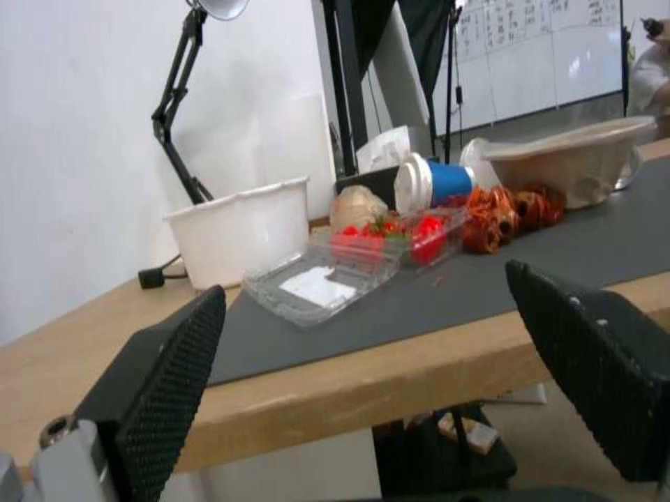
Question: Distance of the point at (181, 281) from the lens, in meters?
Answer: 0.59 m

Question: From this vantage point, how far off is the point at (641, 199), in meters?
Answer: 0.39 m

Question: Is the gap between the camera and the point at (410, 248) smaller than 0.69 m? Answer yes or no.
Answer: Yes

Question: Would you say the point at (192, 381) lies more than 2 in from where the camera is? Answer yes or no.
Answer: Yes

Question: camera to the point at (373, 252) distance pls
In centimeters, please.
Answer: 34 cm

